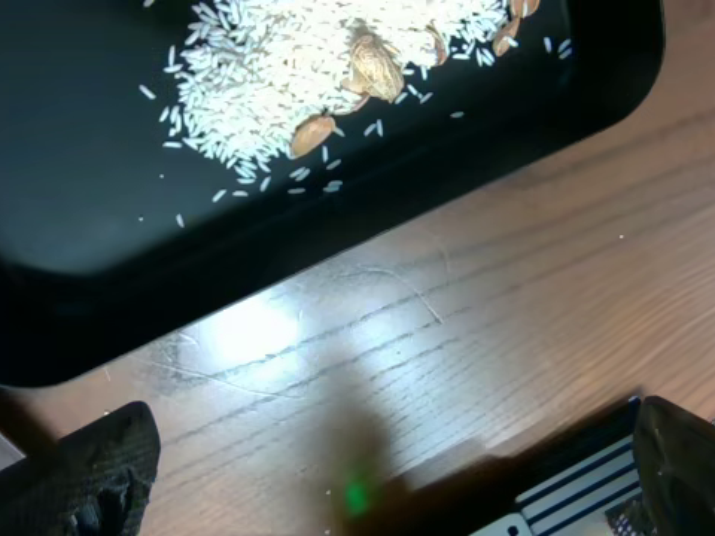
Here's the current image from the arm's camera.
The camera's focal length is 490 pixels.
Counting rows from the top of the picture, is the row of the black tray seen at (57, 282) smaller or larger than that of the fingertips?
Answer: smaller
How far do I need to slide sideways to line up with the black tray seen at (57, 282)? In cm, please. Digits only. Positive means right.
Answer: -13.5
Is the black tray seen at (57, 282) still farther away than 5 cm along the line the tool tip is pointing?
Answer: yes
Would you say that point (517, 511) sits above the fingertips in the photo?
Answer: no
